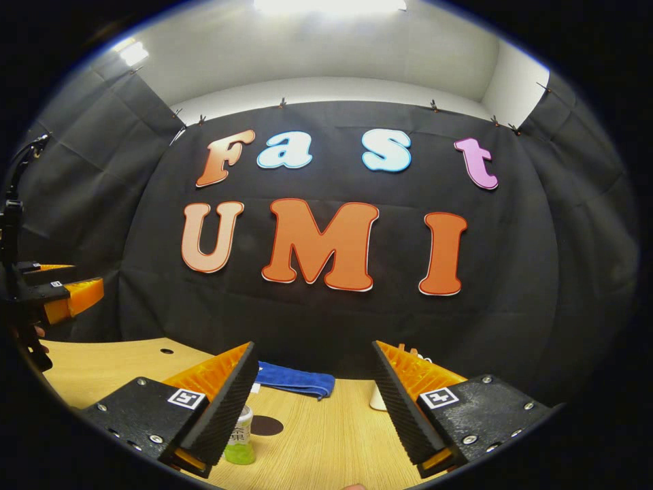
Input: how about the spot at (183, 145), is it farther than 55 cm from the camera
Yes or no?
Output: yes
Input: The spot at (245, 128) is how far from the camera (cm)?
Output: Maybe 86.6 cm.
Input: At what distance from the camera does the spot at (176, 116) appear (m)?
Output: 0.998 m or so.
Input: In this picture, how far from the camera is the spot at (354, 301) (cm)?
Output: I'd estimate 61.0 cm.
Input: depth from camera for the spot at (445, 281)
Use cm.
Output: 58.2 cm.
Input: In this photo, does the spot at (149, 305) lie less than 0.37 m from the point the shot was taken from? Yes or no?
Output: no
